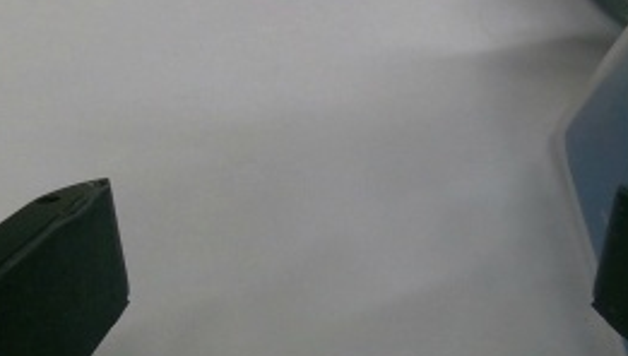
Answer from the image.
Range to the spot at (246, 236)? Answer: Approximately 5.2 inches.
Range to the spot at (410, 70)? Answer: Approximately 7.0 inches.
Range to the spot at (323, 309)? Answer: Approximately 4.9 inches.
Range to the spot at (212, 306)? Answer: Approximately 4.7 inches.
